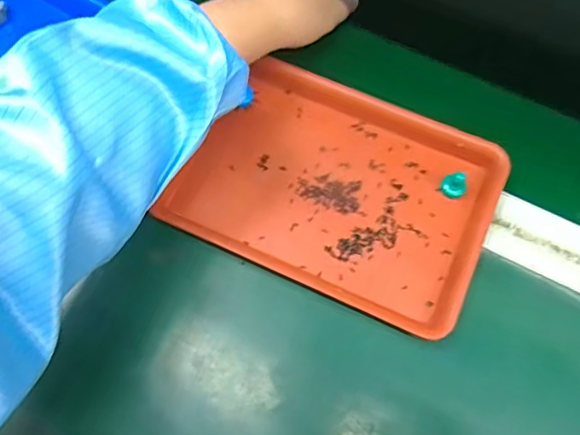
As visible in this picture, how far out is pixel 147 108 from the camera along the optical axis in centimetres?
29.2

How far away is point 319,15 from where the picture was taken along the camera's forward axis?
40.9cm

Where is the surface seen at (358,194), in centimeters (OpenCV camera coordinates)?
(5.3, -1.7, 39.9)

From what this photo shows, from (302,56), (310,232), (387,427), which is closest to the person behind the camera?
(387,427)

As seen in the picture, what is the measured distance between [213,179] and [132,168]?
11.9cm

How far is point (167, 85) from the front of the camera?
11.73 inches

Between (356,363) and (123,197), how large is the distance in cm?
19.1

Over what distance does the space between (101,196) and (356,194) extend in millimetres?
200

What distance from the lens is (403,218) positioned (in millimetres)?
392

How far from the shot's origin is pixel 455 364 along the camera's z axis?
35.9 centimetres

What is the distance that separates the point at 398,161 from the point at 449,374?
0.161 metres

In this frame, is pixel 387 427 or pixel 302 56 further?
pixel 302 56

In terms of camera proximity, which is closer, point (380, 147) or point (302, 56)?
point (380, 147)

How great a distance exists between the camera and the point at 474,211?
0.390 meters

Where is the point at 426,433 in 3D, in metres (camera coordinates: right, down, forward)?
(0.090, 0.144, 0.345)

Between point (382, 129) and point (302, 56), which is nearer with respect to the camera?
point (382, 129)

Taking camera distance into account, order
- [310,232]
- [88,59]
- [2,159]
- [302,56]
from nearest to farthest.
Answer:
[2,159] < [88,59] < [310,232] < [302,56]

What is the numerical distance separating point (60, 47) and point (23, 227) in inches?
3.71

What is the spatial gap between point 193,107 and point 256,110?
0.410 feet

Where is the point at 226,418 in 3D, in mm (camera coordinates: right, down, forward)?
(-43, 135, 350)

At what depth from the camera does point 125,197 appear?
289mm

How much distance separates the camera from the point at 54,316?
0.257m

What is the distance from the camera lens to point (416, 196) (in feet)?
1.307
